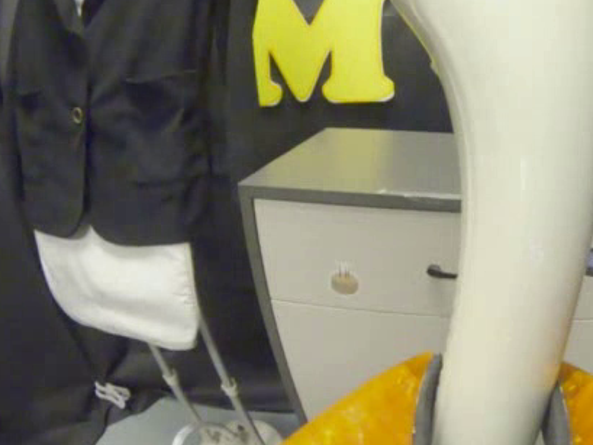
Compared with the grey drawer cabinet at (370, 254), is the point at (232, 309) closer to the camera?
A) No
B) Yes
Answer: A
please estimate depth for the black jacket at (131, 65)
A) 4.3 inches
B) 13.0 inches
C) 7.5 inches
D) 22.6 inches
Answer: D
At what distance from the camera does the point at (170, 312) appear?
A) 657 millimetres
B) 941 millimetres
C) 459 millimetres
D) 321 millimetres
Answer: A
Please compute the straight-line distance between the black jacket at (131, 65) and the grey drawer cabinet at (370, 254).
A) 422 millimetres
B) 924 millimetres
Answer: A
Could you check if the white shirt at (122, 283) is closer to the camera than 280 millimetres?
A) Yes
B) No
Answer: B
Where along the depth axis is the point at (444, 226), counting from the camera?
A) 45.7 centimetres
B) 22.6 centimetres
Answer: A
